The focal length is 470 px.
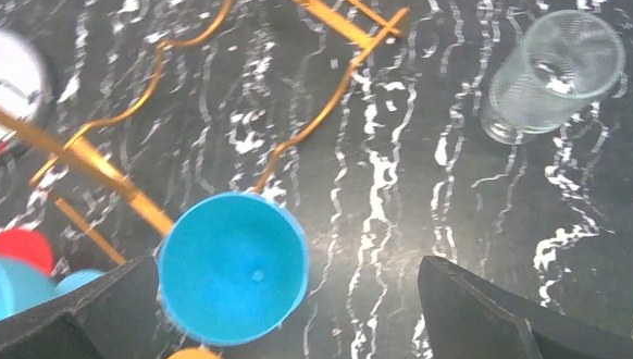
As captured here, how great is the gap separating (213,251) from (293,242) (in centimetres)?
7.0

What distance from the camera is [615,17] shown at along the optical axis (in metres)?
0.47

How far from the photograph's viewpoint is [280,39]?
47.5cm

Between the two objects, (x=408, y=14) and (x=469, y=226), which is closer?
(x=469, y=226)

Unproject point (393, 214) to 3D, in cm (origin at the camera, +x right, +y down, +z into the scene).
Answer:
(6.8, 3.2, 42.8)

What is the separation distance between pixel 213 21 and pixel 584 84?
1.112 ft

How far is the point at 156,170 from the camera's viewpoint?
44.3 centimetres

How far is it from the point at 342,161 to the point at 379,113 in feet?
0.19

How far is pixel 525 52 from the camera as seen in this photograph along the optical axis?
13.39 inches

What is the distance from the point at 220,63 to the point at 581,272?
1.255 feet

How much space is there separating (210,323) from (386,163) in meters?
0.23

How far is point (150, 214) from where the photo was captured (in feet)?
1.26

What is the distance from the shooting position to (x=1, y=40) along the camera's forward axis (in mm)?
464

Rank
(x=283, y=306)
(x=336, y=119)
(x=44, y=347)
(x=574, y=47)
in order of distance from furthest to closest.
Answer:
(x=336, y=119) > (x=574, y=47) > (x=283, y=306) > (x=44, y=347)

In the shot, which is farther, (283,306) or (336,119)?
(336,119)

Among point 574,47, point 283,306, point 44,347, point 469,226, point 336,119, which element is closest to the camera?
point 44,347

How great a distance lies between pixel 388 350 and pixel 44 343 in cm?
35.6

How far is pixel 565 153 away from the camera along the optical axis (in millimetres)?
439

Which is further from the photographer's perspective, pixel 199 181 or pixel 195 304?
pixel 199 181

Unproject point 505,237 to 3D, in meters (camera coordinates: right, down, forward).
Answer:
(0.166, 0.052, 0.421)

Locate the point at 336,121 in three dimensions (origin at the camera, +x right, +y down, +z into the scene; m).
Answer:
(0.018, -0.054, 0.452)

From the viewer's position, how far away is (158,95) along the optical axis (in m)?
0.46

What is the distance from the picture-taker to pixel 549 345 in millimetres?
77
